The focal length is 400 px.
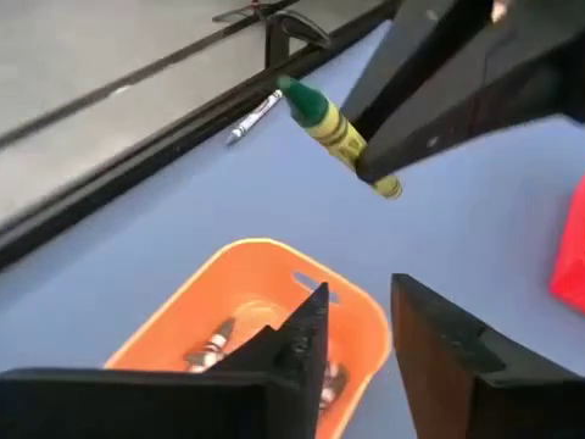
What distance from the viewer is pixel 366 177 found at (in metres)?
0.11

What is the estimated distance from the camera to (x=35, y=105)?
1608mm

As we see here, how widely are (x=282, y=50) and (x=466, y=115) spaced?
15.67 inches

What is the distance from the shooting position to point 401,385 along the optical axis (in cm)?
23.5

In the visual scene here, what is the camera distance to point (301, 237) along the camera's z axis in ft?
0.98

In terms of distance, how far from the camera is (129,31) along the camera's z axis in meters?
1.98

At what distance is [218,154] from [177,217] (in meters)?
0.07

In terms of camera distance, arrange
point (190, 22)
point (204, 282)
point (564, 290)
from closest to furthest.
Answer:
point (204, 282)
point (564, 290)
point (190, 22)

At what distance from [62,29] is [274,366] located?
7.833ft

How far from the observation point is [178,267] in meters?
0.28

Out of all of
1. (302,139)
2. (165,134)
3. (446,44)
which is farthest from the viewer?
(302,139)

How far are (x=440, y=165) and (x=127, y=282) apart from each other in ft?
0.90

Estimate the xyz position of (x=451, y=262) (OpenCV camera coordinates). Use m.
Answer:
(0.120, 0.033, 0.291)

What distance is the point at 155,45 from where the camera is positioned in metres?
1.93

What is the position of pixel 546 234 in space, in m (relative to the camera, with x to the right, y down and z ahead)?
(0.208, 0.013, 0.311)

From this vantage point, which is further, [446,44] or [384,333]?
[384,333]

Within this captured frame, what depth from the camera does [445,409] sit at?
0.216 feet

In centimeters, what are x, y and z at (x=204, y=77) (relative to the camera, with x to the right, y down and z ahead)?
(-39.5, -63.8, 179.8)

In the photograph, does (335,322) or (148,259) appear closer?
(335,322)

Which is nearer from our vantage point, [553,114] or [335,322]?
[553,114]

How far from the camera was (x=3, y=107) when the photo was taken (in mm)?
1585

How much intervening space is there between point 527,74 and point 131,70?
77.24 inches

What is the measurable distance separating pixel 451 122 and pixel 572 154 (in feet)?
1.18
